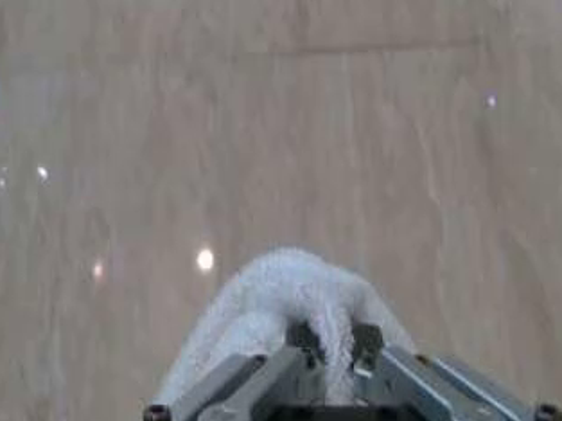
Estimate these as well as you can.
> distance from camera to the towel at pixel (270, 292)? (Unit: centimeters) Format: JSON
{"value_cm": 20.8}
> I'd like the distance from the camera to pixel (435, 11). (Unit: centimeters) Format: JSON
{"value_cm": 39.1}
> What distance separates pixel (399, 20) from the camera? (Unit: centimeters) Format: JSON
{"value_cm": 38.8}
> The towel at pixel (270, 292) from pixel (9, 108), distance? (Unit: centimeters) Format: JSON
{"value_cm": 23.8}
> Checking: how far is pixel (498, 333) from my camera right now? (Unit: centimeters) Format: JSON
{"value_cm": 32.3}
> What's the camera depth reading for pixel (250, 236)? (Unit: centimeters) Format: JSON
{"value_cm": 34.0}
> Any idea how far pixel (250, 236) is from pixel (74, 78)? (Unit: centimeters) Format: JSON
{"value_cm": 14.1}
